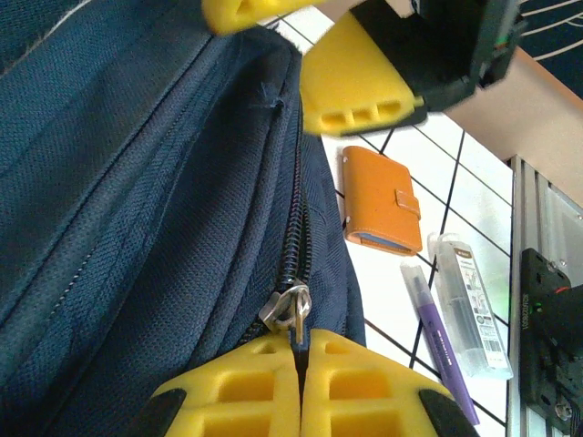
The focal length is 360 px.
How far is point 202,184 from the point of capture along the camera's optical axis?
0.304ft

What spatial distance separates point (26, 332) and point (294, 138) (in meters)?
0.08

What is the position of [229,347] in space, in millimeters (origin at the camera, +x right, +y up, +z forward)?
(-14, -28, 80)

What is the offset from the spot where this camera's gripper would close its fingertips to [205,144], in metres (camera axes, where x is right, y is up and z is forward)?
(-0.025, 0.056, 0.008)

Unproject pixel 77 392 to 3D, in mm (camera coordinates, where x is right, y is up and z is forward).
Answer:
(-43, -35, 72)

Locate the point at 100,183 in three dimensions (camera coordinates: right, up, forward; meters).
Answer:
(-0.041, 0.008, 0.078)

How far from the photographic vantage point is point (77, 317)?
0.244ft

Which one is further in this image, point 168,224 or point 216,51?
point 216,51

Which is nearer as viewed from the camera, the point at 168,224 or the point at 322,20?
the point at 168,224

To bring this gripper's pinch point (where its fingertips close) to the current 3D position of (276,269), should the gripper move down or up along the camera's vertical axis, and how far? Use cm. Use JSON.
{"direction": "up", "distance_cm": 2.2}

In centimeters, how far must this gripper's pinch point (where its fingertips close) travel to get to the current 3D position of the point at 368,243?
23.9

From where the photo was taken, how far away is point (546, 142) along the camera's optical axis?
1.837 ft

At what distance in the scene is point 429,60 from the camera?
148 mm

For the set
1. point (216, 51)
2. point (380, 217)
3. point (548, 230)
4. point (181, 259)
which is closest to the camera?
point (181, 259)

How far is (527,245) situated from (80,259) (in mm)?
517

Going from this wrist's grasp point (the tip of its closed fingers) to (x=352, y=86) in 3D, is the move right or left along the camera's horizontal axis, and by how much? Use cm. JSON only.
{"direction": "right", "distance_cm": 2.5}

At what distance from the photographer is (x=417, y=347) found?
29.3 centimetres

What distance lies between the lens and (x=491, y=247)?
1.368 ft

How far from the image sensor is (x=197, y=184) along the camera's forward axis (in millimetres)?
93

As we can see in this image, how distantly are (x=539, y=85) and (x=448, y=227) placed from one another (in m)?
0.30

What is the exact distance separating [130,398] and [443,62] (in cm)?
15.6

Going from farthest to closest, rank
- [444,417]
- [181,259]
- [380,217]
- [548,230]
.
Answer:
[548,230] → [380,217] → [181,259] → [444,417]

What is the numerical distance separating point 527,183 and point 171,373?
625 mm

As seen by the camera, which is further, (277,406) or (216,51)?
(216,51)

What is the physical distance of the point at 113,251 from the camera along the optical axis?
0.08 meters

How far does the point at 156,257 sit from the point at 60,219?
21 millimetres

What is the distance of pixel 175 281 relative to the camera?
0.255ft
